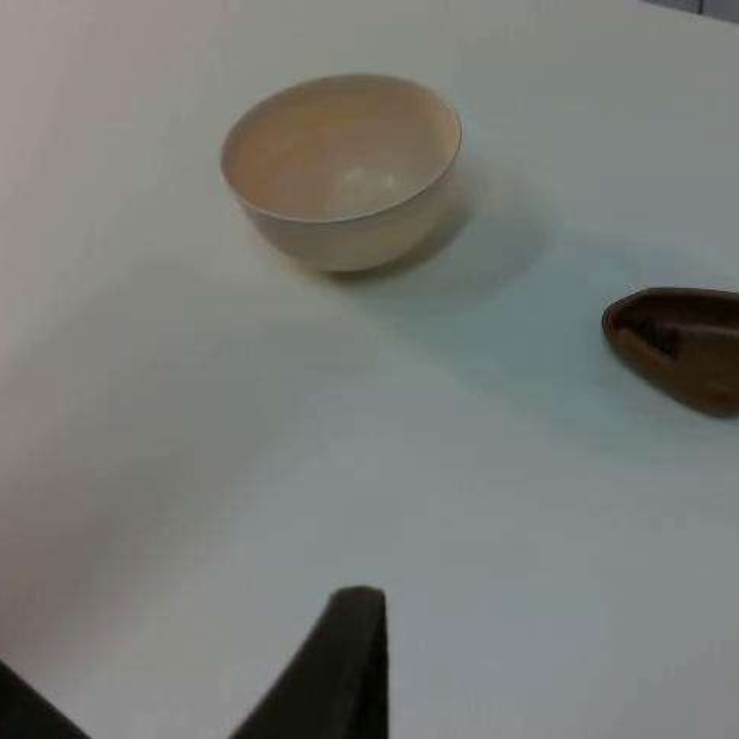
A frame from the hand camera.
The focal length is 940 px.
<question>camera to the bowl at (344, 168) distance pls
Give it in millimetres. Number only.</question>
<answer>630</answer>
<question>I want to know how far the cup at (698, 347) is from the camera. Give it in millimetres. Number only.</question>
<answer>509</answer>
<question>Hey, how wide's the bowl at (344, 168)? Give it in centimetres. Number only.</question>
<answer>13.6</answer>
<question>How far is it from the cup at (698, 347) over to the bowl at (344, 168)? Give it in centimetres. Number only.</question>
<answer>26.7</answer>
